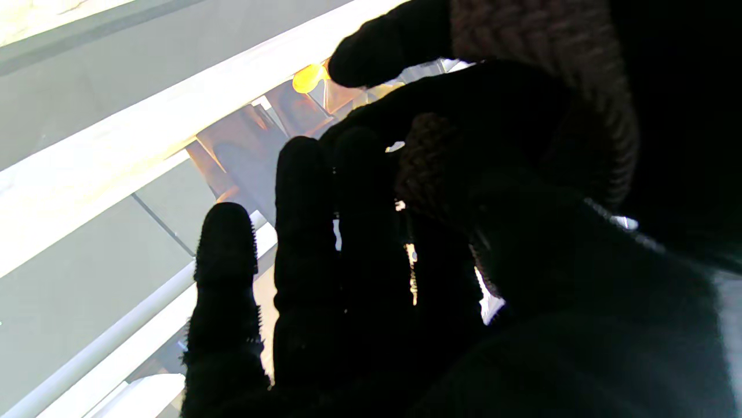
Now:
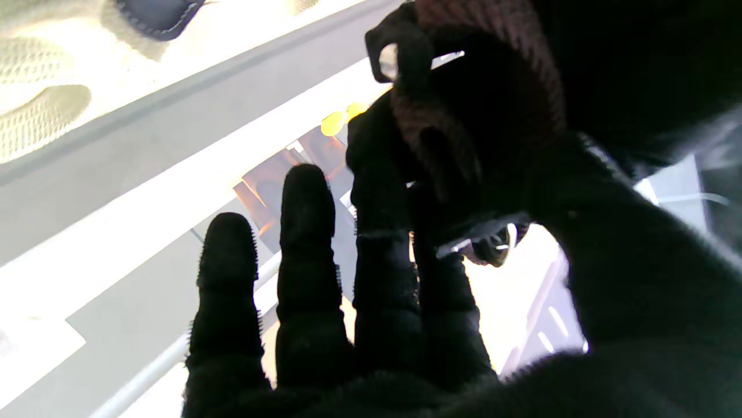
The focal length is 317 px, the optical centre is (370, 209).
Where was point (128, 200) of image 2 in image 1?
[48, 156]
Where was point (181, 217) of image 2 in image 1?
[119, 181]
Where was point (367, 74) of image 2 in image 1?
[349, 23]
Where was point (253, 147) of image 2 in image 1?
[210, 100]
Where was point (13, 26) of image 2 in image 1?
out of view
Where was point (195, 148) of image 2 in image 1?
[136, 96]
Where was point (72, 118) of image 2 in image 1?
out of view
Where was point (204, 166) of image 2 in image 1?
[149, 119]
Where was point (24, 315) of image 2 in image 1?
out of view
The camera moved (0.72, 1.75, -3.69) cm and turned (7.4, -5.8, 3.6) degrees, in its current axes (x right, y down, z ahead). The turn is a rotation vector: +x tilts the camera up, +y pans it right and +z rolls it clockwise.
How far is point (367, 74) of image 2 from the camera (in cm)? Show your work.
In image 1: (349, 23)
Lens distortion: small
Without the rotation = (349, 23) rotated by (-7.4, 5.8, -3.6) degrees = (372, 75)
Parallax in x = 372 - 367 = 5 px, too small to triangulate
Depth by eye ≈ 53.2 cm
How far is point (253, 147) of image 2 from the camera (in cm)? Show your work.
In image 1: (210, 100)
Lens distortion: small
Without the rotation = (210, 100) rotated by (-7.4, 5.8, -3.6) degrees = (248, 156)
Parallax in y = 156 - 147 = 9 px, too small to triangulate
Depth by eye ≈ 41.6 cm
